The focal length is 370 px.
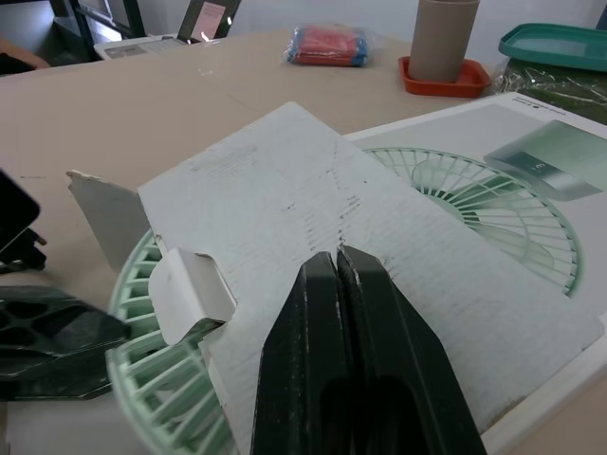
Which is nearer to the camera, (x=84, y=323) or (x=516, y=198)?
(x=84, y=323)

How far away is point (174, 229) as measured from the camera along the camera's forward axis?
0.138 m

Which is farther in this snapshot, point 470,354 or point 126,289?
point 126,289

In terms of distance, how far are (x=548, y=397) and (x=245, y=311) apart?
0.254ft

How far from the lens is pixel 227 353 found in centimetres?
10.0

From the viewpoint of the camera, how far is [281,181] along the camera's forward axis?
14.4 centimetres

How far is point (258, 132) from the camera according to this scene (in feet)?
0.547

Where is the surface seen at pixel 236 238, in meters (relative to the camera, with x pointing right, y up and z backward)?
(-0.024, -0.003, -0.130)

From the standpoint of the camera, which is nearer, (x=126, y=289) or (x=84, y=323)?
(x=84, y=323)

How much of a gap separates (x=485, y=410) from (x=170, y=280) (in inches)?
3.56

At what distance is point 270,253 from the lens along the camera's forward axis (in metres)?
0.122

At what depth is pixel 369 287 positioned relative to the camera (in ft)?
0.242

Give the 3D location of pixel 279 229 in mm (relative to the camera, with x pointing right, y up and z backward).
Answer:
(-9, 0, -129)

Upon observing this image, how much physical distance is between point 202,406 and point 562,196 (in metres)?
0.160

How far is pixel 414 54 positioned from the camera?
0.468 m

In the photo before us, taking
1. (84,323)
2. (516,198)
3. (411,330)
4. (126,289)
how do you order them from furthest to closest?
(516,198)
(126,289)
(84,323)
(411,330)

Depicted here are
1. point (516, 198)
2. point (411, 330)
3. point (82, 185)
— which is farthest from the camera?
point (82, 185)

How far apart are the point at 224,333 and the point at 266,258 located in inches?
1.09

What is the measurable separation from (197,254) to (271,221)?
28mm

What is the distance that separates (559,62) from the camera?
0.343 metres

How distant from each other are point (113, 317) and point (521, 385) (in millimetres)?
115

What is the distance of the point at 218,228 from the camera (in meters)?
0.135

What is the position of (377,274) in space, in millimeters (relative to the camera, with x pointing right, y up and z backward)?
(15, -9, -79)
